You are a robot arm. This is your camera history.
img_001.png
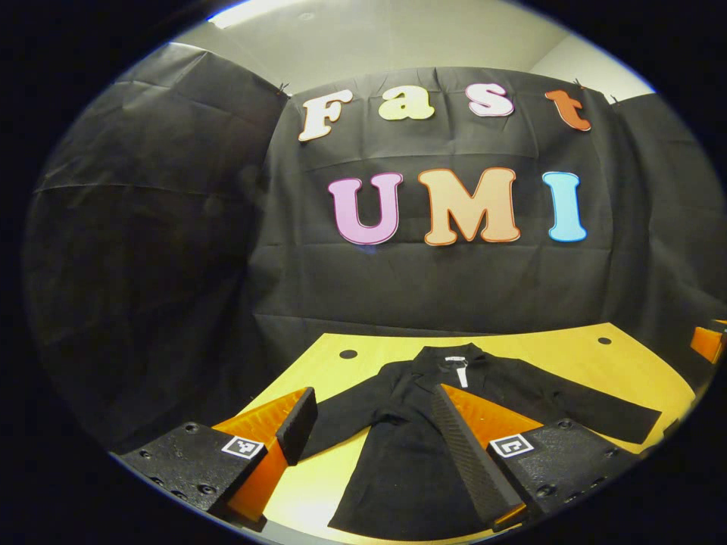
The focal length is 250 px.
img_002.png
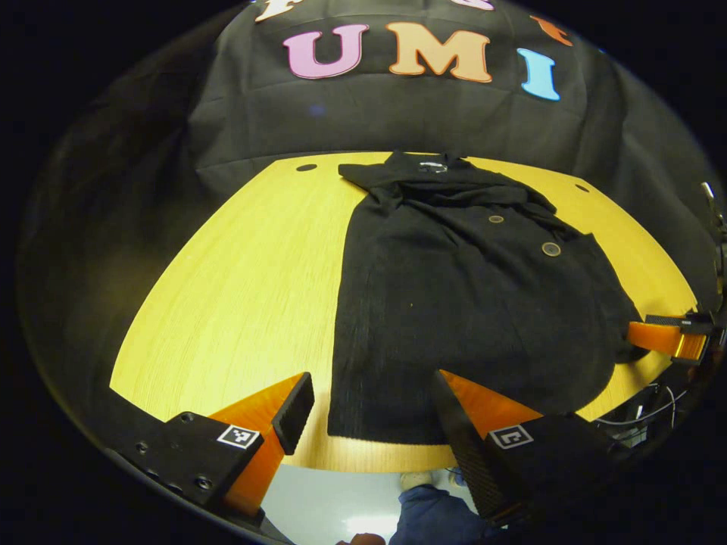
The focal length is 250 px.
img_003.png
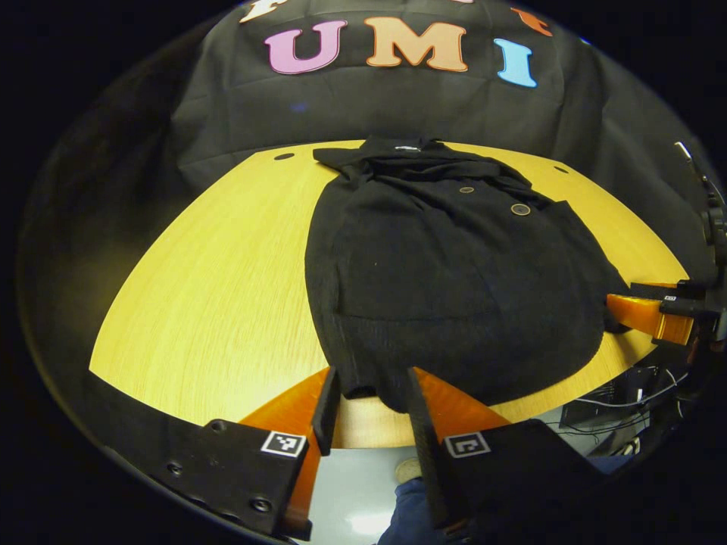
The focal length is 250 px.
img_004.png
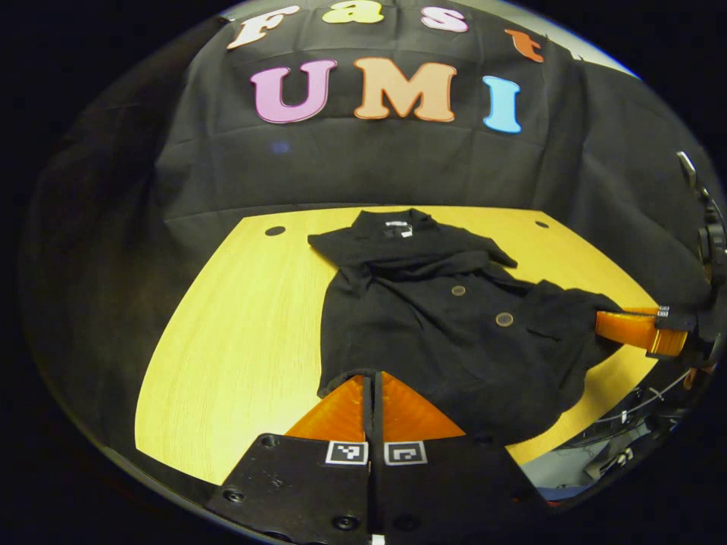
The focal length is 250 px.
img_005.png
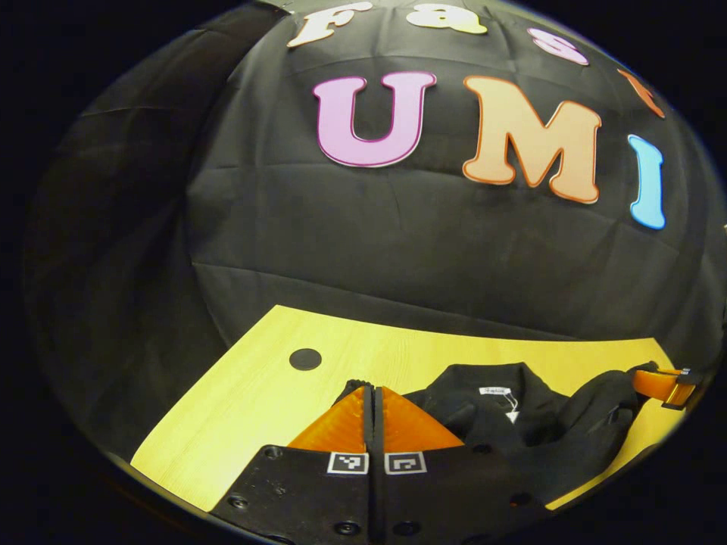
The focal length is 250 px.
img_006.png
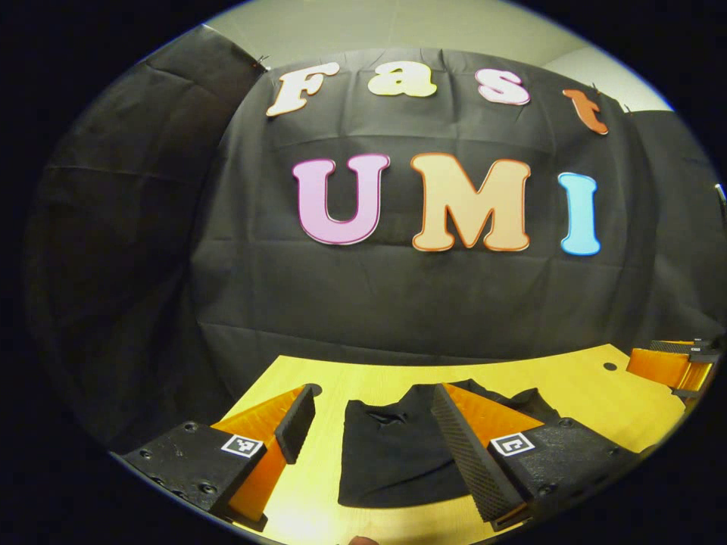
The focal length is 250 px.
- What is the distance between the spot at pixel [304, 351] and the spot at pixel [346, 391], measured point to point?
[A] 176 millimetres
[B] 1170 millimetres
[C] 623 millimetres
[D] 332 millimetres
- D
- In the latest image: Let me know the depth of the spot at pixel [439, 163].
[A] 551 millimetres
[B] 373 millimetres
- A
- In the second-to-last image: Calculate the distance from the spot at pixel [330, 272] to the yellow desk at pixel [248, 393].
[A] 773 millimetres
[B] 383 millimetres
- B
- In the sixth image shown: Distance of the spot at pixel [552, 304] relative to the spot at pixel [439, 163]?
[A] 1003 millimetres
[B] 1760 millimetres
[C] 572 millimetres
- C
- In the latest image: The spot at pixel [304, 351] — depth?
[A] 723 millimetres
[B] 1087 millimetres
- A
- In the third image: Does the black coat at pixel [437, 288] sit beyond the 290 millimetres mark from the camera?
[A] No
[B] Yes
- A
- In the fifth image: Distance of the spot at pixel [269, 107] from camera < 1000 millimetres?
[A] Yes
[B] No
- A
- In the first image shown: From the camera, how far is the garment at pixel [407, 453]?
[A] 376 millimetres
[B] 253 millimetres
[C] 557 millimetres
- B
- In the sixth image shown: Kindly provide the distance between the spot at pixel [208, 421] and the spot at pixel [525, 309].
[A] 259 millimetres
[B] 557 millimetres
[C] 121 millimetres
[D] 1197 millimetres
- D
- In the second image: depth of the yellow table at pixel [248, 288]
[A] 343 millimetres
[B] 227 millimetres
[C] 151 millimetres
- B
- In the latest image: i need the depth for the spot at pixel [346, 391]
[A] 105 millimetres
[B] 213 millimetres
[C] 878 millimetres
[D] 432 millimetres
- D
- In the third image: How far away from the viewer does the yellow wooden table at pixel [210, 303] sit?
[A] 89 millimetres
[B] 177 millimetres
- B
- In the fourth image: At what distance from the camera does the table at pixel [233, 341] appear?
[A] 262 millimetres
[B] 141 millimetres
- A
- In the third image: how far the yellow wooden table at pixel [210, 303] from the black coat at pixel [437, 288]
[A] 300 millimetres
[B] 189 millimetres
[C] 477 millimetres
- B
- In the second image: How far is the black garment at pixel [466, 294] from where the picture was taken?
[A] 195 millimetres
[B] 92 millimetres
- A
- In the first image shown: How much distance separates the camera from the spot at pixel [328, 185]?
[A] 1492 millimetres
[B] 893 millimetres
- B
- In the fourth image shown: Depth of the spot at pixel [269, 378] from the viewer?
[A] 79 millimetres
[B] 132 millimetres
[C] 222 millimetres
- C
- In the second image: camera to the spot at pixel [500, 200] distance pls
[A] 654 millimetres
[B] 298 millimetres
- B
